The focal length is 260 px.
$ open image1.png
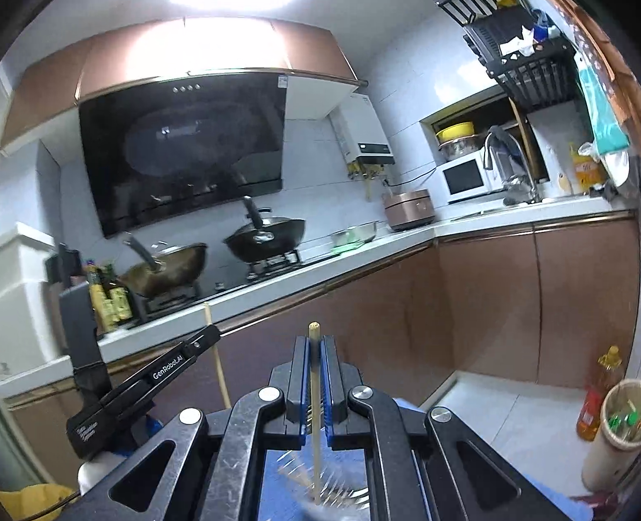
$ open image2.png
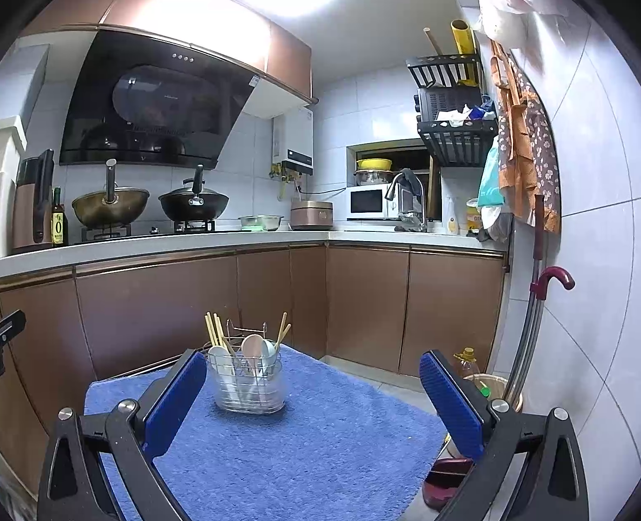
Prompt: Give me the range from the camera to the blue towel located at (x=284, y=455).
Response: around 0.312 m

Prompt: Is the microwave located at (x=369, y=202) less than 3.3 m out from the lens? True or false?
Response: true

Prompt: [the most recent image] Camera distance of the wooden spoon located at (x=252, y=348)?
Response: around 0.434 m

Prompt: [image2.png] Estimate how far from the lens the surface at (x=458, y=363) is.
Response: around 0.897 m

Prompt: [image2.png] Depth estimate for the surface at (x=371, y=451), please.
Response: around 0.320 m

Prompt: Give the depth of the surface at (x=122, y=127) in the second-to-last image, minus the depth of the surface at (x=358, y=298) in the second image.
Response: -0.678 m

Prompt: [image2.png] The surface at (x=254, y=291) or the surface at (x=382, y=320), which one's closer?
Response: the surface at (x=254, y=291)

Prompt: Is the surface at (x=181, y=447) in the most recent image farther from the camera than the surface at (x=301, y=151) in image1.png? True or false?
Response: false

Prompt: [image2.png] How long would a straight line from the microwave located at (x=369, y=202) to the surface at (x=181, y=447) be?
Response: around 1.724 m

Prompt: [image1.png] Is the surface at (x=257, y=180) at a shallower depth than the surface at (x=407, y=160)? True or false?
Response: true

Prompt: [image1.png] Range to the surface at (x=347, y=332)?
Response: around 0.735 m

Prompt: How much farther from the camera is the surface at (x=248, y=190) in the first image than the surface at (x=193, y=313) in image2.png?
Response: 0.422 m

